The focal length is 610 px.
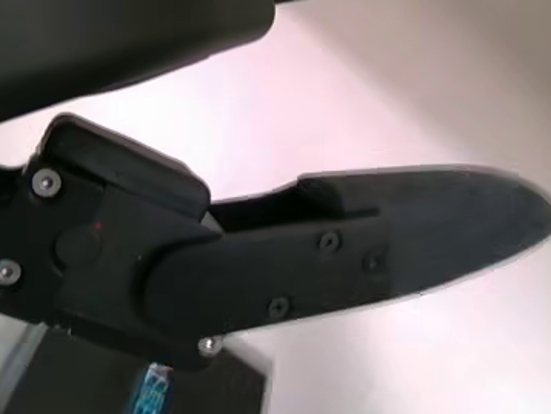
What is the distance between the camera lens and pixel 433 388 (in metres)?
0.407

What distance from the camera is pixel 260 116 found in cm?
41.8

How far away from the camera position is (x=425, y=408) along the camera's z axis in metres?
0.390

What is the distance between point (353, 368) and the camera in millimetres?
355

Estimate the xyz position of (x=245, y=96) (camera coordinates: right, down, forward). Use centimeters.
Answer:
(-2.1, -7.8, 41.8)

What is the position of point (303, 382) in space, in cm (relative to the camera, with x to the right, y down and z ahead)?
(1.4, 9.0, 32.1)

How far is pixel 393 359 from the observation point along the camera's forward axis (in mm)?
391

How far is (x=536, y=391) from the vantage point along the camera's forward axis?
0.506 metres

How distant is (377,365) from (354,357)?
0.071 ft

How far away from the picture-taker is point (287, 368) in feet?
1.041

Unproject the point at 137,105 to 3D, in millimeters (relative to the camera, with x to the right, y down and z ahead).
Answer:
(-78, -58, 336)

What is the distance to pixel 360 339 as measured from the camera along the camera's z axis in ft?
1.227

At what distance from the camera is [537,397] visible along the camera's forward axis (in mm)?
503
